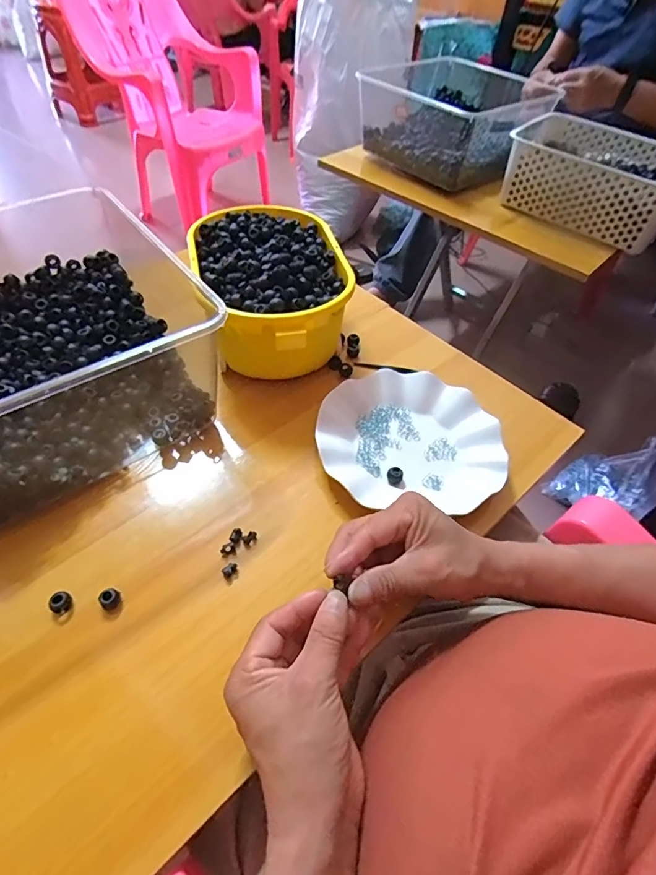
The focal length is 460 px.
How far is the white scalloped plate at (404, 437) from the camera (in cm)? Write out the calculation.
Edge pixels: (315, 443), (504, 443)
True size ~ 19.4 cm
Size in the image = 504 - 315 = 189 px
Depth = focal length * true size / size in the image = 460 * 19.4 / 189 = 47.2 cm
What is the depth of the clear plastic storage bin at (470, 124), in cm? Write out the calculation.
Edge pixels: (359, 72), (522, 125)
True size ~ 34.9 cm
Size in the image = sqrt((522 - 359)**2 + (125 - 72)**2) = 171 px
Depth = focal length * true size / size in the image = 460 * 34.9 / 171 = 93.9 cm
